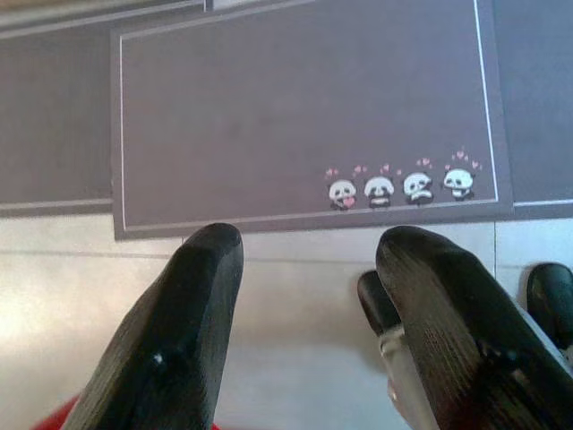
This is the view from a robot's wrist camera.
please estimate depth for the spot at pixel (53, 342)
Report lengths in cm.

about 79.7 centimetres

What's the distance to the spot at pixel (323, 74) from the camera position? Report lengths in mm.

about 670 millimetres

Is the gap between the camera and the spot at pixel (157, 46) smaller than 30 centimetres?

no

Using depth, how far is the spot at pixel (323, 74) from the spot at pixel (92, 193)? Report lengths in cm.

about 53.9 centimetres

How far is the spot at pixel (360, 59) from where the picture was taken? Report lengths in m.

about 0.656 metres

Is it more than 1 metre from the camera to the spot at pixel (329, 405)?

no

